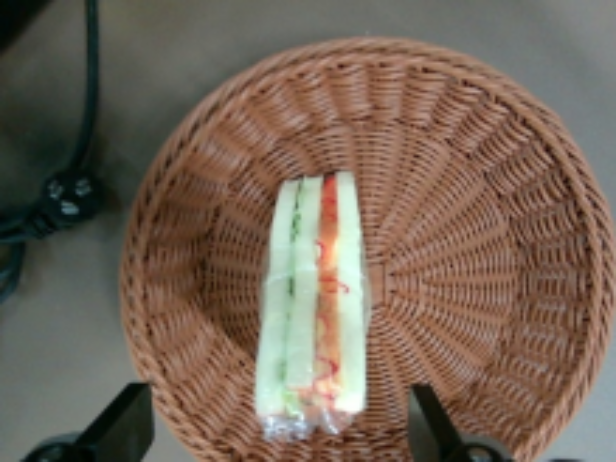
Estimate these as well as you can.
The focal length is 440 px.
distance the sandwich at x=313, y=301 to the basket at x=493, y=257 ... 5.7 inches
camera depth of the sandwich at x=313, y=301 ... 8.4 inches
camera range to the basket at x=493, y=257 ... 11.4 inches
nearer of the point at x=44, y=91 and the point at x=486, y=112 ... the point at x=486, y=112
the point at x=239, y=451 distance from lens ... 10.7 inches
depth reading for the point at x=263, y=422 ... 7.3 inches
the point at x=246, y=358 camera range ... 11.9 inches
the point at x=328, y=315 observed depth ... 8.2 inches
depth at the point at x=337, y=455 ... 11.4 inches
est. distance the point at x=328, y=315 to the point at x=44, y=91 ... 9.8 inches
